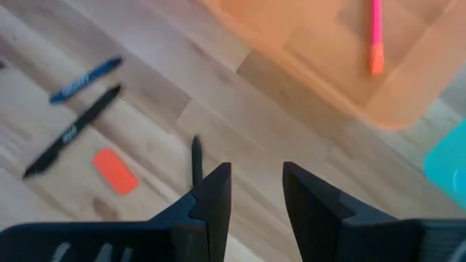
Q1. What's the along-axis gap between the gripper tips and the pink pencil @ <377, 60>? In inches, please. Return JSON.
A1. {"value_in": 4.8}

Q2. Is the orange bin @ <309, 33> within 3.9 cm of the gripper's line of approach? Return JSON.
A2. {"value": false}

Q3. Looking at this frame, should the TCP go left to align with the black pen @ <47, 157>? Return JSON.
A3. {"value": true}

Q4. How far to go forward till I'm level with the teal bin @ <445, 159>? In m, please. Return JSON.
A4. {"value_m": 0.078}

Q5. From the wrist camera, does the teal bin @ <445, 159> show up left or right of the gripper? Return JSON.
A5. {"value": "right"}

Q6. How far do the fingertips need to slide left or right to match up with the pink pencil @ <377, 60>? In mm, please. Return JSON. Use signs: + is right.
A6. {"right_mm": 113}

